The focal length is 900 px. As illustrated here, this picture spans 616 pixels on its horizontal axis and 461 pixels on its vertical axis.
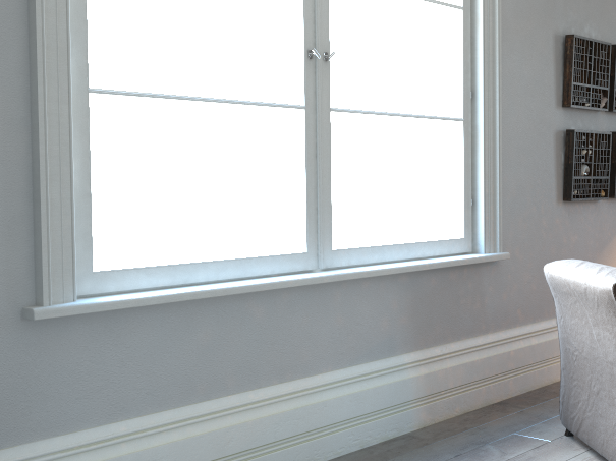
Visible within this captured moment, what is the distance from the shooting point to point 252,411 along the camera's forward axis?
3467 mm

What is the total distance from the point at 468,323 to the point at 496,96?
1172 mm

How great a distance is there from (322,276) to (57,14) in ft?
4.73

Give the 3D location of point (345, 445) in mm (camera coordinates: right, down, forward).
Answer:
(161, 907, 3820)

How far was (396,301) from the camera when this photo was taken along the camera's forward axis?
4100mm

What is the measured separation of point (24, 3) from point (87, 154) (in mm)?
505

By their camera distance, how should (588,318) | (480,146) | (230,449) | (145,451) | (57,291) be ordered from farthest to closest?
(480,146) > (588,318) > (230,449) > (145,451) > (57,291)

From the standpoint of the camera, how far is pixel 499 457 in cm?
371

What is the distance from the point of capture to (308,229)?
3738 mm

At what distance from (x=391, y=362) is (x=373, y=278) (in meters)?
0.40

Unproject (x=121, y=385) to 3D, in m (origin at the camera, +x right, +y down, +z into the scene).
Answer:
(-0.62, 0.52, 3.08)

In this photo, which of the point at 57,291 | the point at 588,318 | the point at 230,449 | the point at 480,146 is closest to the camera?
the point at 57,291

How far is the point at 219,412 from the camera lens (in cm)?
336

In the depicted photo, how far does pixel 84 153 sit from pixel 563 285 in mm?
2023

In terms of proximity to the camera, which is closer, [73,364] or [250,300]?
[73,364]

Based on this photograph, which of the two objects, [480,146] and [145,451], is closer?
[145,451]

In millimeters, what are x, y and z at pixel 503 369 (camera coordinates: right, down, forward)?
(1023, 730, 4674)

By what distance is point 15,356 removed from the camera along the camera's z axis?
2.81m

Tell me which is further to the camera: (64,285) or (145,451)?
(145,451)

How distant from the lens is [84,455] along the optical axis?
9.72ft

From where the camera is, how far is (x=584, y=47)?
515 centimetres

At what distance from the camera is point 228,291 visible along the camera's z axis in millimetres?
3310

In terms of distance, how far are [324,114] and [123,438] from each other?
154 cm
